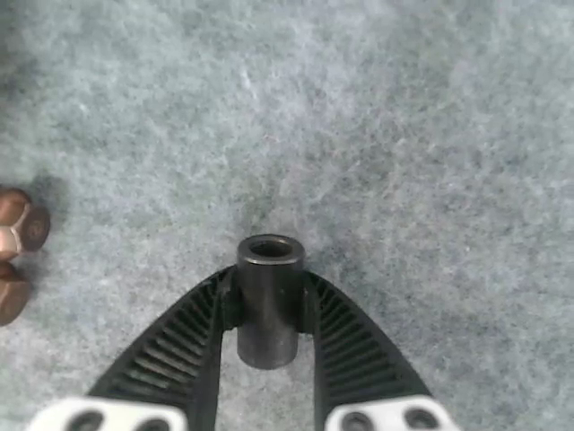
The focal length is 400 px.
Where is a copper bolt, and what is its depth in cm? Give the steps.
Position in the image: (14, 287)
Edge pixels: (15, 268), (15, 319)
Span in the image = 319 − 268 = 51 px
Physical span ≈ 1.5 cm
Depth = focal length × physical span ÷ span in the image = 400 × 1.5 ÷ 51 = 11.8 cm
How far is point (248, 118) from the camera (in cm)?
12.3
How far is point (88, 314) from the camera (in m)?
0.130
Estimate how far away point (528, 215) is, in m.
0.132
